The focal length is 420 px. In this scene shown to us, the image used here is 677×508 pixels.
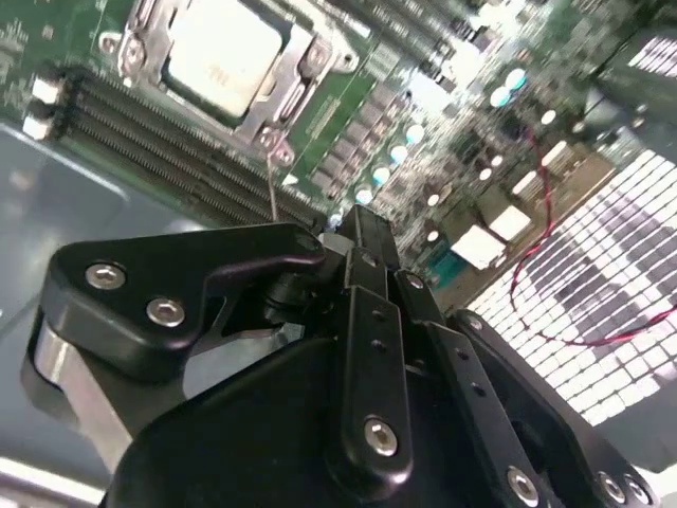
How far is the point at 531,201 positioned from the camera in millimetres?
209

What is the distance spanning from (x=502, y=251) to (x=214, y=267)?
0.17m

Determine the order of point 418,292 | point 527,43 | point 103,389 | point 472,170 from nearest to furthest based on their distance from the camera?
point 103,389
point 418,292
point 527,43
point 472,170

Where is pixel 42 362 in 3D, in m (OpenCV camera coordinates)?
(-0.052, 0.019, 0.073)

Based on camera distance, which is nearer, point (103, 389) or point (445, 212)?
point (103, 389)

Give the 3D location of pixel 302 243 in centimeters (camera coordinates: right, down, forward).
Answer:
(-0.9, -0.2, 10.9)

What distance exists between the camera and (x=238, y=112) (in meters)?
0.20

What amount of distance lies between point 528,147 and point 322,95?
0.11 m

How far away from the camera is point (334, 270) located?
0.12 metres

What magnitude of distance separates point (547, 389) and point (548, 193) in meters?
0.14

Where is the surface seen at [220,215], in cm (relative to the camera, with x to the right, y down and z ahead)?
(-6.7, -2.1, 23.9)

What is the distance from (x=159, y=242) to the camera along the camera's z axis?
8.4 centimetres

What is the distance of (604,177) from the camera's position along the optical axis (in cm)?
18.1

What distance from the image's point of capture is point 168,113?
208 mm

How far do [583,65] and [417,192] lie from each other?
0.10 meters

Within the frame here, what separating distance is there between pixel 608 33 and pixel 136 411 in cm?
22.6

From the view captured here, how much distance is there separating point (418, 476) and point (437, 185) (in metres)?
0.18

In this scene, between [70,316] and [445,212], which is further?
[445,212]

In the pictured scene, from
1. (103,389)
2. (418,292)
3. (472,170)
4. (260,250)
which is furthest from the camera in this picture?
(472,170)

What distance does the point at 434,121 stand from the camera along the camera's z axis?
207 millimetres

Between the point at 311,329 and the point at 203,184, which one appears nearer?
the point at 311,329

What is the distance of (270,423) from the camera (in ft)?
0.21

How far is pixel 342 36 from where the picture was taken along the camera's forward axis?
0.611 feet
